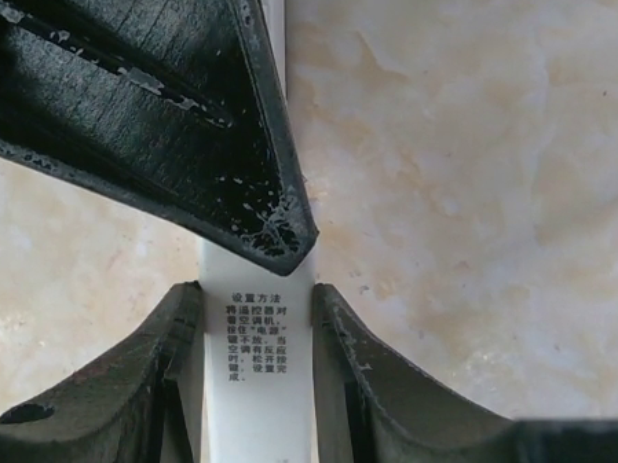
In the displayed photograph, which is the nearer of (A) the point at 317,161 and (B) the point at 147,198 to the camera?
(B) the point at 147,198

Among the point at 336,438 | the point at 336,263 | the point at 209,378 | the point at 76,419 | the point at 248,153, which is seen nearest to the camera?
the point at 76,419

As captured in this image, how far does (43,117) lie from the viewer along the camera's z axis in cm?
10.9

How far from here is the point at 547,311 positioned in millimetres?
227

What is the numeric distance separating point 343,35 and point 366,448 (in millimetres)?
190

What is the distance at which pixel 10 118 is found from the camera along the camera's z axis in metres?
0.106

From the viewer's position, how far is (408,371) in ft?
0.308

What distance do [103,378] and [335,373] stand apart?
36 mm

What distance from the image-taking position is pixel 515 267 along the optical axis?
0.745ft

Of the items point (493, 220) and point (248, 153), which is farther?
point (493, 220)

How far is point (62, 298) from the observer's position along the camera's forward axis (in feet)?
0.880

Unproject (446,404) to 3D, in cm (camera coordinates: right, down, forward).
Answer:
(1.8, 2.3, 8.0)

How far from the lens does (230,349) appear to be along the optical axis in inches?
5.79

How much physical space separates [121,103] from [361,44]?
138 mm

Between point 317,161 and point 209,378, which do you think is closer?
point 209,378

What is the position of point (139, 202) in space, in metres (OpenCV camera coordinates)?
(-0.034, -0.006, 0.117)

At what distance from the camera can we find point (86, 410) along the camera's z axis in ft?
0.240

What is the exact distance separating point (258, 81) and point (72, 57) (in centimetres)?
3.4

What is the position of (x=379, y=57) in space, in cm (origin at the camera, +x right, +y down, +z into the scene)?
(2.6, -6.7, 22.7)

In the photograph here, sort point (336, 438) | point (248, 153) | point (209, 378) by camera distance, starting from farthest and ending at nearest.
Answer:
point (209, 378) > point (248, 153) > point (336, 438)

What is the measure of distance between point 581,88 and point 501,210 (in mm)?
51

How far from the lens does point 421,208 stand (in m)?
0.231

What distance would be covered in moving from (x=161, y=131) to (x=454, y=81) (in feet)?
0.465
